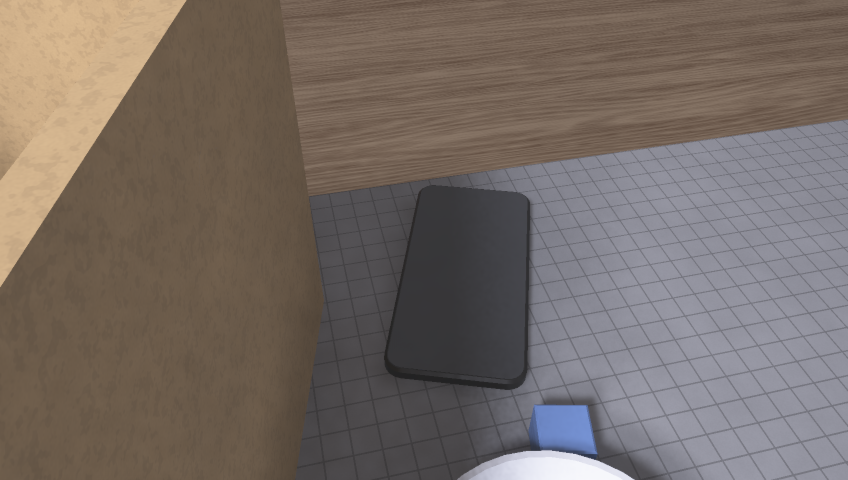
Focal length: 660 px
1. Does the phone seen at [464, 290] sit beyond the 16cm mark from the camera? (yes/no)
Yes
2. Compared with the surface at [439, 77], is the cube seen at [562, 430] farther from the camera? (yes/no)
No
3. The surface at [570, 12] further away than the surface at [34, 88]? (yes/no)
Yes
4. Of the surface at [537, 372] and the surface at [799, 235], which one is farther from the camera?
The surface at [799, 235]
